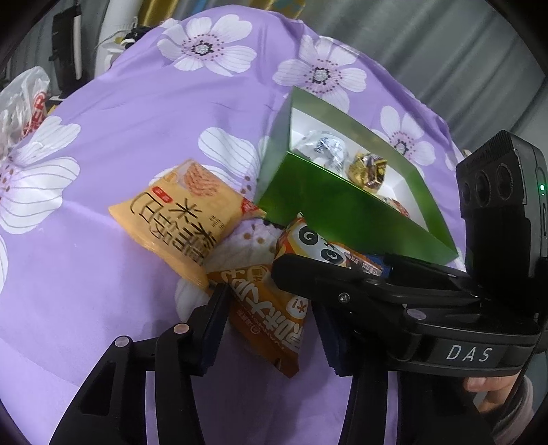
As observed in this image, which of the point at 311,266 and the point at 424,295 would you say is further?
the point at 311,266

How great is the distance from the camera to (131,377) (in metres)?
0.048

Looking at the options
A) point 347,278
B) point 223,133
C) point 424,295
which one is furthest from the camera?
point 223,133

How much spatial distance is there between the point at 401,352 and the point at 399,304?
0.020m

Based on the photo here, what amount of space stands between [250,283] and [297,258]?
1.24 inches

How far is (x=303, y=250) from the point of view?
0.363 ft

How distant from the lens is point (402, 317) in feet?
0.179

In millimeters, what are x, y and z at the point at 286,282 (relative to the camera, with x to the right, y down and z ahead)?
(7, 23, 97)

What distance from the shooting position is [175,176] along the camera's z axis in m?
0.131

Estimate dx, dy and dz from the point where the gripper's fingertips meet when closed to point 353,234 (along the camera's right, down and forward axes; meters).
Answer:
(0.076, -0.034, 0.055)

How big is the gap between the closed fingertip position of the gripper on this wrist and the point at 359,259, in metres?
0.061

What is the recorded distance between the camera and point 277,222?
183mm

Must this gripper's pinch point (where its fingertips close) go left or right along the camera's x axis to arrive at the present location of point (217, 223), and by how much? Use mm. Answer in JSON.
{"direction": "left", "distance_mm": 32}

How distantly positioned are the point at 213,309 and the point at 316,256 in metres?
0.059

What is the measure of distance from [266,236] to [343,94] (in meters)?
0.457

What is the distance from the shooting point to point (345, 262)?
119 mm

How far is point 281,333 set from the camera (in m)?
0.101

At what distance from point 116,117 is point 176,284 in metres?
0.198

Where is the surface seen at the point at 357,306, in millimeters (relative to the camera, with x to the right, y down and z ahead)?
(33, 28, 74)

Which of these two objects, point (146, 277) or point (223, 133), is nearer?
point (146, 277)

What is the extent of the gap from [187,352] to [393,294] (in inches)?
3.10

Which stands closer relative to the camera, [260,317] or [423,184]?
[260,317]

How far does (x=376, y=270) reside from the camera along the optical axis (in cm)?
12.9

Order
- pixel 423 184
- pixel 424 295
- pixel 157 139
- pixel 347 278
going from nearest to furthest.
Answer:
pixel 424 295, pixel 347 278, pixel 157 139, pixel 423 184

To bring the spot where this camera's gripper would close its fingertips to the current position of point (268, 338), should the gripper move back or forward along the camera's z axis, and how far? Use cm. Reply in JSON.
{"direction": "back", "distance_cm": 2.8}

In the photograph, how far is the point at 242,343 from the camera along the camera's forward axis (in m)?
0.117

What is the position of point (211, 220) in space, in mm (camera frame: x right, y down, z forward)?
(-35, -8, 121)
